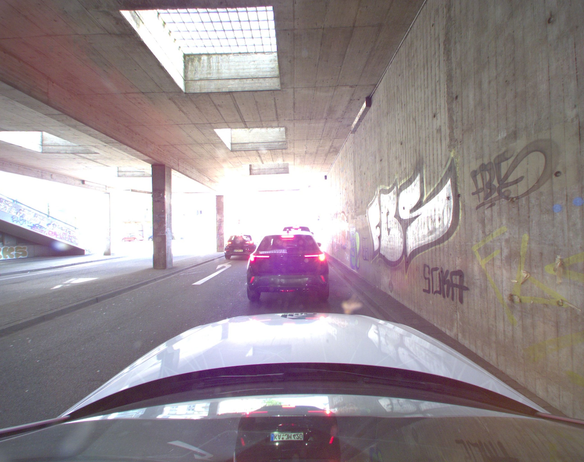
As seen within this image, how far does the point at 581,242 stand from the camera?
61.8 inches

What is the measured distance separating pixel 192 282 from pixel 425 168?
665 cm

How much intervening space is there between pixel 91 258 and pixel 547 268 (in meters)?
19.8

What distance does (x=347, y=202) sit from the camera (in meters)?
8.37

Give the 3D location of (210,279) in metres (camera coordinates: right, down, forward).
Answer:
(-2.75, 1.58, 7.02)

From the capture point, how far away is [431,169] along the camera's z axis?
10.7 feet

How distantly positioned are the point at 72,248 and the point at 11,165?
23.1 feet

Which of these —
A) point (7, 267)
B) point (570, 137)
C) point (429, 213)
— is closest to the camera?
point (570, 137)

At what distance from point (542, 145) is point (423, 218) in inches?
67.9

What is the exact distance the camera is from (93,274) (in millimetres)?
8212

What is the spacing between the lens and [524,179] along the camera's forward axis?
6.42 feet

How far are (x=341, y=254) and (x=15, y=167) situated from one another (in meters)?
15.9

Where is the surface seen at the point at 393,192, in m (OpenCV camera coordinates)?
(2.02, -0.76, 4.53)

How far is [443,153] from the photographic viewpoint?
9.78 feet

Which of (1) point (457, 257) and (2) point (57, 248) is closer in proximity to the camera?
(1) point (457, 257)

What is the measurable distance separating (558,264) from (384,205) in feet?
11.1

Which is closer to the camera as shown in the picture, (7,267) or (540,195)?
(540,195)

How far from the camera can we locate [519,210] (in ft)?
6.56

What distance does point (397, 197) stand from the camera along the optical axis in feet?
14.1

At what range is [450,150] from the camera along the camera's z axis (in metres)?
2.83

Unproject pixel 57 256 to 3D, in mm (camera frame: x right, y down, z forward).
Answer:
(-16372, 1808, 15004)

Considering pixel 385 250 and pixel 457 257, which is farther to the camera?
pixel 385 250

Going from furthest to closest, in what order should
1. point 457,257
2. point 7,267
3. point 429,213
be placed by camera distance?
point 7,267
point 429,213
point 457,257
